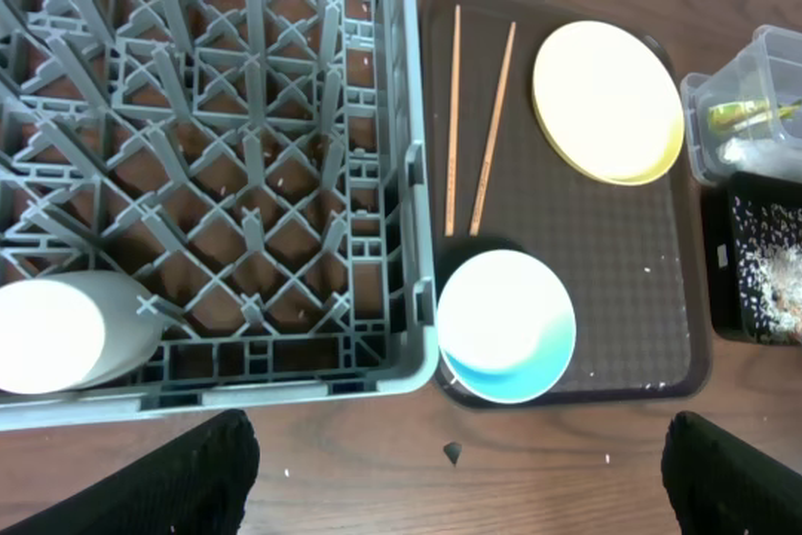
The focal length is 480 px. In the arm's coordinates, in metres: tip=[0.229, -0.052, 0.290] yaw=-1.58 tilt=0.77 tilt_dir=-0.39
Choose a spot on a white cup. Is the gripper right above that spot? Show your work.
White cup: pixel (66, 336)
Where the gripper would land: (334, 404)
Offset right in the picture: about -0.135 m
Offset up in the picture: about 0.033 m
Picture right, in the arm's axes = (cos(yaw), sin(yaw)) = (cos(-1.58), sin(-1.58)) = (-0.009, -1.000)
Picture up, in the arm's axes = (-sin(yaw), cos(yaw)) = (1.000, -0.009)
Move = offset right * picture right + offset up * picture up = -0.135 * (-0.009, -1.000) + 0.033 * (1.000, -0.009) = (0.034, 0.135) m
New position = tip + move = (0.229, -0.052) + (0.034, 0.135) = (0.263, 0.083) m
Length of the move = sqrt(0.034^2 + 0.135^2) = 0.139 m
Lined up (within 0.02 m)? 0.139 >= 0.02, so no
